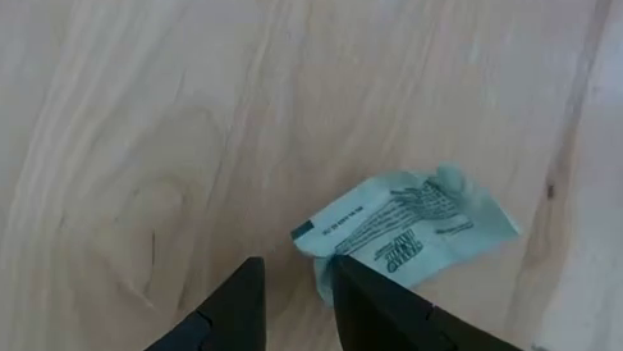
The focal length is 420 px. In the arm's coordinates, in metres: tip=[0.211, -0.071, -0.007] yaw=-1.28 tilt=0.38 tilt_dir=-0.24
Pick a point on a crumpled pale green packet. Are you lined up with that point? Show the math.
Crumpled pale green packet: at (407, 223)
Spot straight below the gripper: (292, 266)
Offset right in the picture ~ 0.030 m
Offset up in the picture ~ 0.012 m
Picture right, in the arm's axes = (cos(yaw), sin(yaw)) = (cos(-1.28), sin(-1.28)) = (0.287, -0.958)
Picture up, in the arm's axes = (-sin(yaw), cos(yaw)) = (0.958, 0.287)
Move = offset right * picture right + offset up * picture up = 0.030 * (0.287, -0.958) + 0.012 * (0.958, 0.287) = (0.020, -0.025) m
Target = tip + move = (0.211, -0.071) + (0.020, -0.025) = (0.231, -0.096) m
Distance to move = sqrt(0.020**2 + (-0.025)**2) = 0.032 m
Lined up (within 0.02 m)? 0.032 >= 0.02, so no
